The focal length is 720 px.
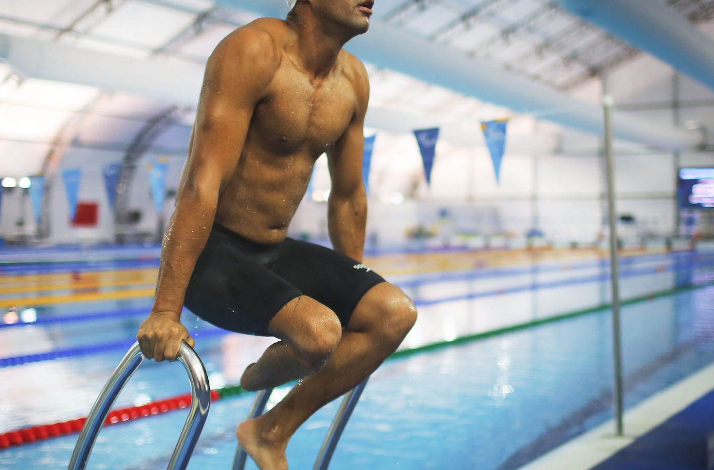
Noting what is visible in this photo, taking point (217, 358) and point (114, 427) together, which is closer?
point (114, 427)

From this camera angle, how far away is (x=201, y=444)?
3441 mm

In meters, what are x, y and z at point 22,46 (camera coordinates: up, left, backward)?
(3.01, 5.34, -11.26)

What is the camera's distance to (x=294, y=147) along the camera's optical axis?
1657 millimetres

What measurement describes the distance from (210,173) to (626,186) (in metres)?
28.1

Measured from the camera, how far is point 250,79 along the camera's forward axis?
151 cm

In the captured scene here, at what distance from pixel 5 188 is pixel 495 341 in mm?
15270

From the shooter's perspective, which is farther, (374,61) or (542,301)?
(374,61)

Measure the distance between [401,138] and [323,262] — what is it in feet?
89.8

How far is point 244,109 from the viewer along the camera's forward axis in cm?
152

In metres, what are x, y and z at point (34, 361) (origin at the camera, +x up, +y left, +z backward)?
(-0.96, 2.43, -5.31)

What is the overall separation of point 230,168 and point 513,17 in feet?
70.4

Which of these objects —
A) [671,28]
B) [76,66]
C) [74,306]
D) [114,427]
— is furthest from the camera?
[671,28]

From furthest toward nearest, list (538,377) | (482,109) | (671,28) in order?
(482,109)
(671,28)
(538,377)

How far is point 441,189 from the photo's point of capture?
31115 mm

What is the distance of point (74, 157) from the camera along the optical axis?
851 inches

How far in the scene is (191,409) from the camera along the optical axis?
1.45 m

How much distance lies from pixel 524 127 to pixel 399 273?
1885 cm

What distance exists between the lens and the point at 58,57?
38.5 feet

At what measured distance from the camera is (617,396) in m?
3.51

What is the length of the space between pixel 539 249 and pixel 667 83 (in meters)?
8.95

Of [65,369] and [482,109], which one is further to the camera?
[482,109]

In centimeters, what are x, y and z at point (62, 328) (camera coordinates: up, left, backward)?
(-94, 296, -708)
